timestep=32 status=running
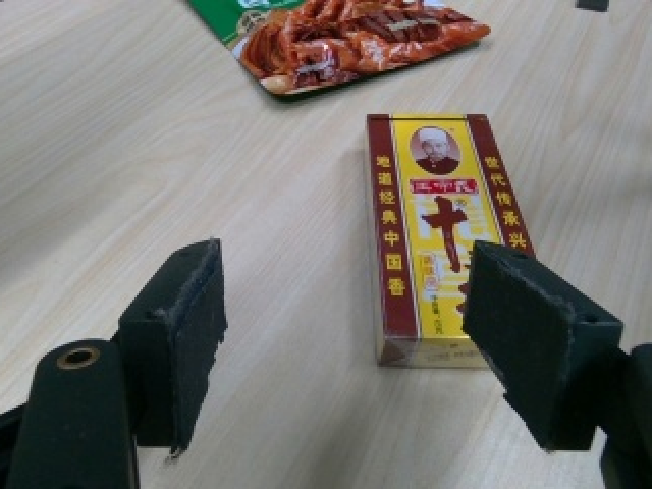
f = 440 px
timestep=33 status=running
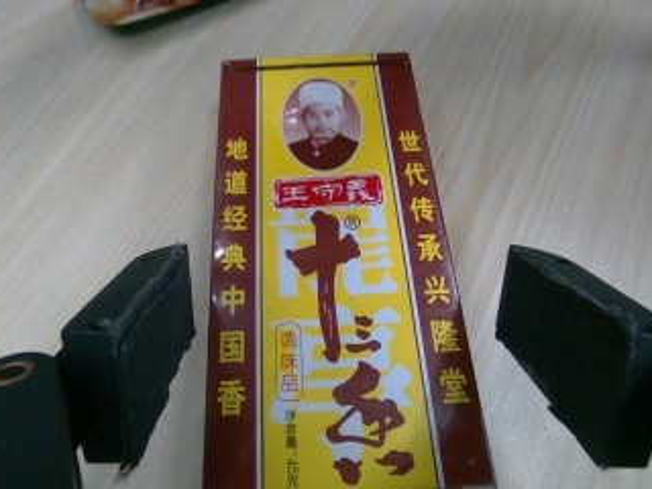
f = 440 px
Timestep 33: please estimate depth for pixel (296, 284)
10.4 centimeters.
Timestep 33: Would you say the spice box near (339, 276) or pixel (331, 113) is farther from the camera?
Pixel (331, 113) is more distant.
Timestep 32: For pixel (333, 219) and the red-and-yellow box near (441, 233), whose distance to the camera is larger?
Pixel (333, 219), it's more distant.
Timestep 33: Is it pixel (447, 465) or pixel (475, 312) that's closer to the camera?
Should be pixel (447, 465).
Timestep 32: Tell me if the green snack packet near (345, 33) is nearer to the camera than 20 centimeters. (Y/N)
N
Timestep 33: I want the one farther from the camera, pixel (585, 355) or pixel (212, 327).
I think pixel (212, 327).
